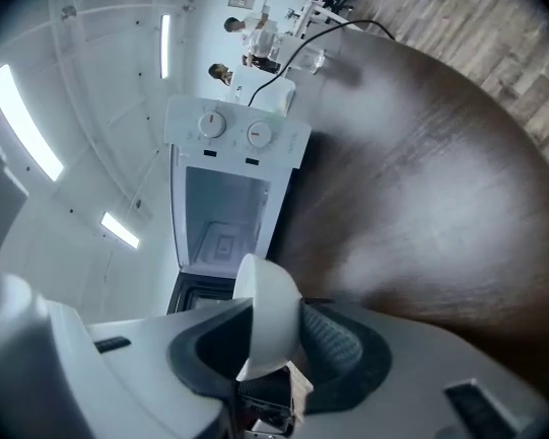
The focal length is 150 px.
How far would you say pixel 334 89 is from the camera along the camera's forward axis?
20.1 centimetres

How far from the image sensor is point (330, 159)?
0.639 feet

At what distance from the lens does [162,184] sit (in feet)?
12.178

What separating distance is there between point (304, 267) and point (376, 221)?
0.444 feet

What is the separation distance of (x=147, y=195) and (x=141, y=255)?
4.817 ft

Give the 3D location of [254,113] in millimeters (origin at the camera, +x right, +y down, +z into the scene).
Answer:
(-32, -164, 208)

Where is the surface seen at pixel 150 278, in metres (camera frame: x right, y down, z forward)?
(-2.851, 1.329, 2.853)

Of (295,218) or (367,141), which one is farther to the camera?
(295,218)

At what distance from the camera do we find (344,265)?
0.459 ft

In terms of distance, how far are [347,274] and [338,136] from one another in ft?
0.564

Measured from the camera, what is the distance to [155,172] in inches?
131.05

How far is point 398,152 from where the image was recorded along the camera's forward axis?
9.5 cm

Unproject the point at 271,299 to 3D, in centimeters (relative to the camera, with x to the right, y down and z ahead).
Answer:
(-0.2, 5.6, 9.9)

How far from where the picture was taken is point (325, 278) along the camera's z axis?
16.6 cm

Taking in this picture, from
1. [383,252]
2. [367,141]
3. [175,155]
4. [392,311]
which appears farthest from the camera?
[175,155]

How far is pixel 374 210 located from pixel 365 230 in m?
0.019

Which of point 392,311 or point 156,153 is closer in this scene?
point 392,311

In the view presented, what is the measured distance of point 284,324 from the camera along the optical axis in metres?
0.095

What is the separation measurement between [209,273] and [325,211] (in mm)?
363

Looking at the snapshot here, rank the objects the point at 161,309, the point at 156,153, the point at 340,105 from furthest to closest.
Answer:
the point at 156,153
the point at 161,309
the point at 340,105

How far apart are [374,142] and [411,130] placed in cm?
3.9

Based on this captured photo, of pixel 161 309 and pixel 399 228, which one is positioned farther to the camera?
pixel 161 309

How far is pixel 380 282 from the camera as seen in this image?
9.7 cm
